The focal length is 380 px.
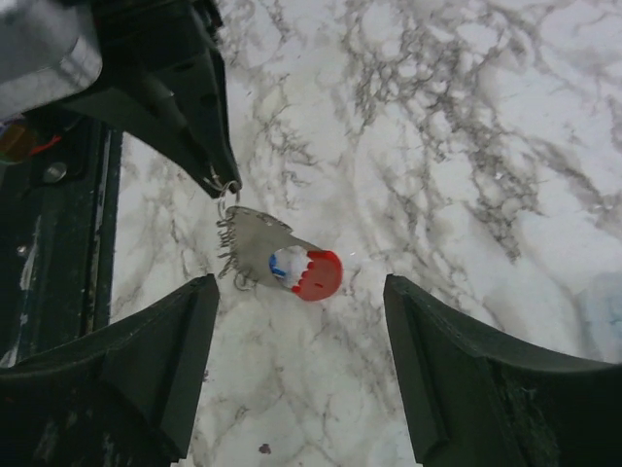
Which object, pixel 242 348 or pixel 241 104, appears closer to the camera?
pixel 242 348

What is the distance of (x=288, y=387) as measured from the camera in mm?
313

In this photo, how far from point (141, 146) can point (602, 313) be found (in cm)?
49.8

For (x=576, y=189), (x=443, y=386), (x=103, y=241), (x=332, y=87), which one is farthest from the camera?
(x=332, y=87)

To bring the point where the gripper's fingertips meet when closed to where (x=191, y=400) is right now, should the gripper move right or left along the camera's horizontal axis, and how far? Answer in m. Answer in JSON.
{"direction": "left", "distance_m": 0.032}

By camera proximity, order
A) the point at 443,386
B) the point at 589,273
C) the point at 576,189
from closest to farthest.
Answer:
the point at 443,386, the point at 589,273, the point at 576,189

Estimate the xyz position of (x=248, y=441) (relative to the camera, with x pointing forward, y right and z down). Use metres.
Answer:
(0.300, -0.052, 0.162)

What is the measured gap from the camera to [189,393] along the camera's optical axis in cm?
11.5

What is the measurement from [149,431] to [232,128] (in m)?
0.407

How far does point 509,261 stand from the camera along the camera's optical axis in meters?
0.330

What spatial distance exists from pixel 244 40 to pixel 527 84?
36.3 centimetres

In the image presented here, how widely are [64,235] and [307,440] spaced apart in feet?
1.123

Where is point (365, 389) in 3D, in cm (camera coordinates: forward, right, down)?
(30.3, 4.1, 12.2)

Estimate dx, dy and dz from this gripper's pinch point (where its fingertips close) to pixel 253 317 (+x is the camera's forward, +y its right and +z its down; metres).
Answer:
(0.196, -0.049, 0.054)

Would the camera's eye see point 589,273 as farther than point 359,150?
No

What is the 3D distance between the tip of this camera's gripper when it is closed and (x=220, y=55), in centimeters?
14.2

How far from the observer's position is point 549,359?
2.69 inches

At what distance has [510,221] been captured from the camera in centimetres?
34.6

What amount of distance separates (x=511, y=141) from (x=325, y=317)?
0.258 meters

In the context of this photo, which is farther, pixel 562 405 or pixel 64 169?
pixel 64 169

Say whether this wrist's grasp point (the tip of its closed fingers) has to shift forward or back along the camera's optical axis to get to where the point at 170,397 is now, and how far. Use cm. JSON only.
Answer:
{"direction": "back", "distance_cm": 4.9}

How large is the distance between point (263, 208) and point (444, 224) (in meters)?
0.179

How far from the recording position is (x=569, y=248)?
327 millimetres

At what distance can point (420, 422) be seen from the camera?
101 mm

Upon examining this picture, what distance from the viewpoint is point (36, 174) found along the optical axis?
18.25 inches

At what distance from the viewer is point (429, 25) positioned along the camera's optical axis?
0.476 m

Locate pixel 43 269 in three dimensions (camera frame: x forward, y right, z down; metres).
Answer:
(0.406, -0.292, 0.035)
